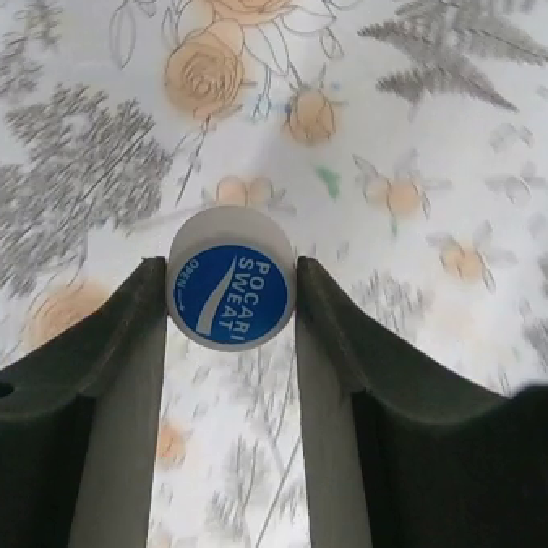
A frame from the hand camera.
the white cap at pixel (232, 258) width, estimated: 1.0 in
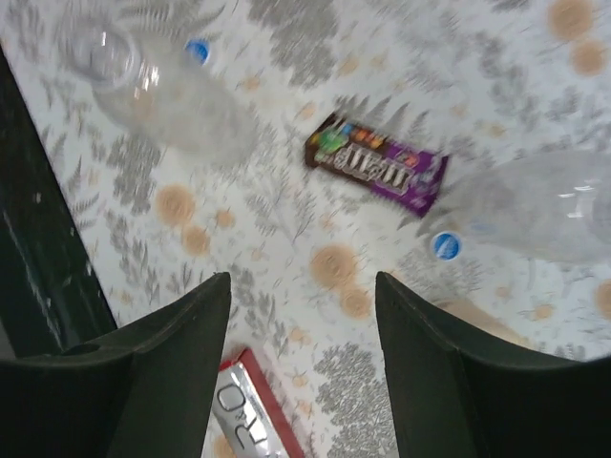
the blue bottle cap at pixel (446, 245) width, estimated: 1.0 in
